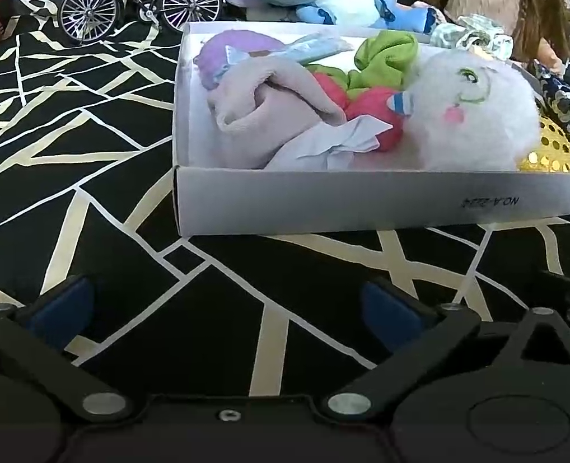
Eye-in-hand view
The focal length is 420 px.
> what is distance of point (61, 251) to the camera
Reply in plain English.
Estimated at 164mm.
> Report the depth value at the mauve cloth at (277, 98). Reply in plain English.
Depth: 177mm.
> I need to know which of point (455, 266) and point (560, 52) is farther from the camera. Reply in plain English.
Point (560, 52) is further.
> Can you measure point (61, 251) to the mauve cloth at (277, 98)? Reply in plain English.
Estimated: 117mm.
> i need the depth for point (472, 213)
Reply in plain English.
198mm, roughly.
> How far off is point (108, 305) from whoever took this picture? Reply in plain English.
The camera is 150mm from point (108, 305).
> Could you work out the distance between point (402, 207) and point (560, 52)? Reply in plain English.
It's about 365mm.
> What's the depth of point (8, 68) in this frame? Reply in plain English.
It's roughly 309mm from the lens.
